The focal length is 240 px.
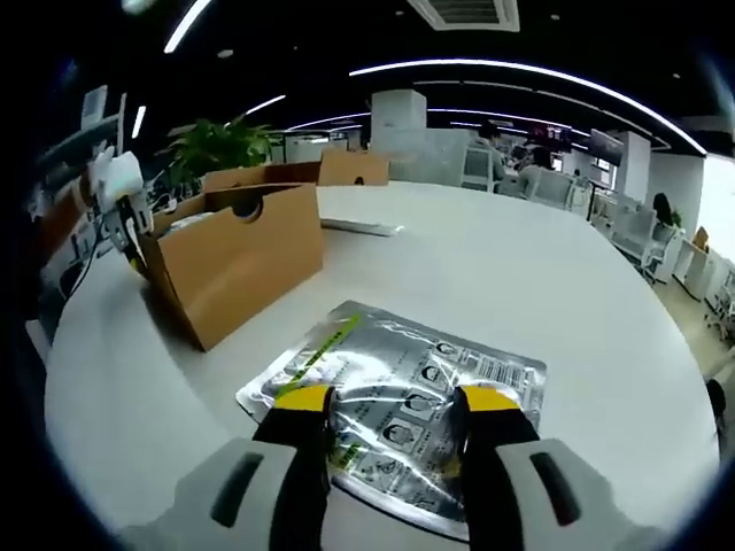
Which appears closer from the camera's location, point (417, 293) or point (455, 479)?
point (455, 479)

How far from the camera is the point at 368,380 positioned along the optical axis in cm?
13.8

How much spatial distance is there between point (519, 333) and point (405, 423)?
11.6cm

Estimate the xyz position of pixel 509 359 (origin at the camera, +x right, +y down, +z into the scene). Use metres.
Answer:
(0.087, 0.056, 0.147)

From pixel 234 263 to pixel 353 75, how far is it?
4743mm

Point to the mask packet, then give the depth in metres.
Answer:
(396, 402), 0.125 metres

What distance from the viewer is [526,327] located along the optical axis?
0.572ft

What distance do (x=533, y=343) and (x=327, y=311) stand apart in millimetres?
169

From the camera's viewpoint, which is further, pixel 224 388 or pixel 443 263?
pixel 443 263

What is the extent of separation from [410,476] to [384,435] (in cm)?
2.7

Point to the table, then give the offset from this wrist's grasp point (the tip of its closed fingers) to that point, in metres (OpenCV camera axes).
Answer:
(551, 276), offset (0.195, -0.060, 0.121)

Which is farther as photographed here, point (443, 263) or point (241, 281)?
point (443, 263)

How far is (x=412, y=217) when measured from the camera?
435 mm

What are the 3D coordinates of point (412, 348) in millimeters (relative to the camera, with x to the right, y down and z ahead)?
(20, 47, 162)

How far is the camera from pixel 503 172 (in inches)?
81.35

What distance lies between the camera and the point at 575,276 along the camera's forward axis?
0.812 feet

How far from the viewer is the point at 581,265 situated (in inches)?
10.75

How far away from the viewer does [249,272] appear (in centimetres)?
17.5

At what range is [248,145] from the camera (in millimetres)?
613
